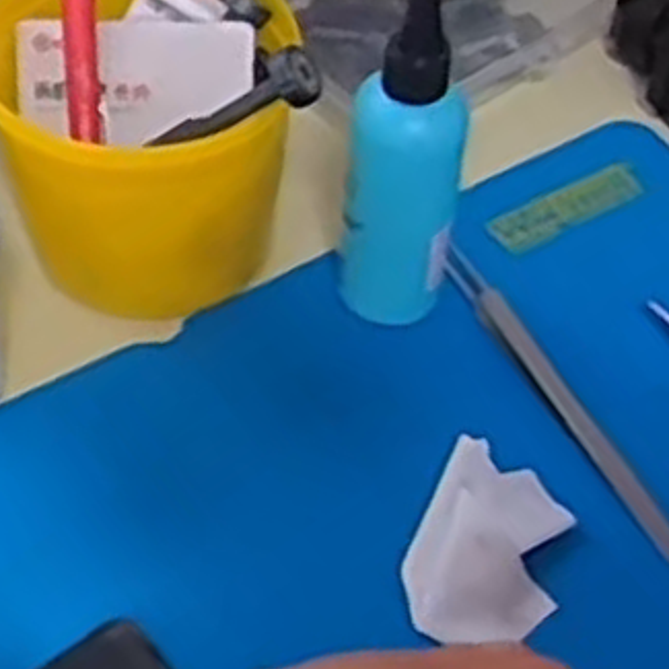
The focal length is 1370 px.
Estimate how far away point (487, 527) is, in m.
0.445
